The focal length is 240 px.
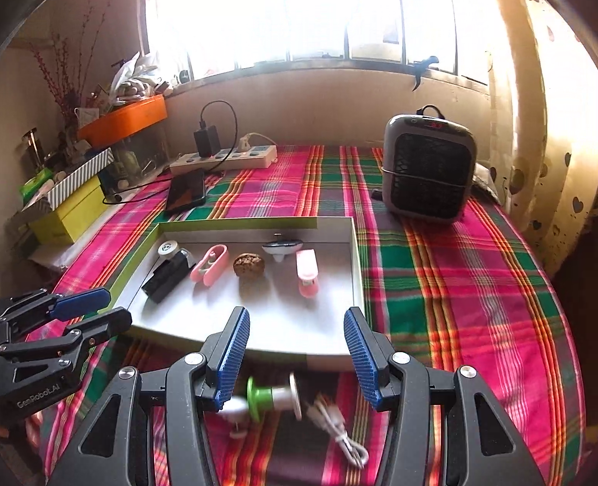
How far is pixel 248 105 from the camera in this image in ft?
1.720

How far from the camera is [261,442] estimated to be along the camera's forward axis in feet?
0.383

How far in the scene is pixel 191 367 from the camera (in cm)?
6.8

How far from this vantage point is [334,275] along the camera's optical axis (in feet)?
0.747

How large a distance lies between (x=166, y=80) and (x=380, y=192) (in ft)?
2.062

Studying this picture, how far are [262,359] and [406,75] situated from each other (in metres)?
0.608

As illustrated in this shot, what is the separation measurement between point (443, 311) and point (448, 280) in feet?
0.135

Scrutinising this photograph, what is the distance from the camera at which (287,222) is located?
9.88 inches

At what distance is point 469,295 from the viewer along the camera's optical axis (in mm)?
190

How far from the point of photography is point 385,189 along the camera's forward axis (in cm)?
28.5

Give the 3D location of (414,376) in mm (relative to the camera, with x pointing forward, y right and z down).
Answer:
(63, 39, 44)

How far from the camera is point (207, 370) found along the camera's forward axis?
6.9cm

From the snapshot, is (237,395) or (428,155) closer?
(237,395)

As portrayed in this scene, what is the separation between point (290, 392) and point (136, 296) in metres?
0.207

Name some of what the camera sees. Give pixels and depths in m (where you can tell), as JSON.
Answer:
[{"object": "white cable", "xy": [341, 430]}, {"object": "shallow white tray", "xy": [356, 264], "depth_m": 0.201}, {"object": "curtain", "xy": [547, 149]}, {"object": "black charger block", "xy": [167, 278], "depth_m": 0.216}, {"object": "walnut", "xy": [249, 264], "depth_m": 0.217}, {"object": "pink clip", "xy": [209, 264], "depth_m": 0.236}]

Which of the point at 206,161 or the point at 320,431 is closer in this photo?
the point at 320,431

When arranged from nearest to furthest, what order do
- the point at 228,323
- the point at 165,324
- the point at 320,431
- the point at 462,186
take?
the point at 228,323, the point at 320,431, the point at 165,324, the point at 462,186

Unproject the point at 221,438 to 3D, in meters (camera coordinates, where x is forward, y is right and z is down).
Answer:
(0.118, -0.054, 0.136)
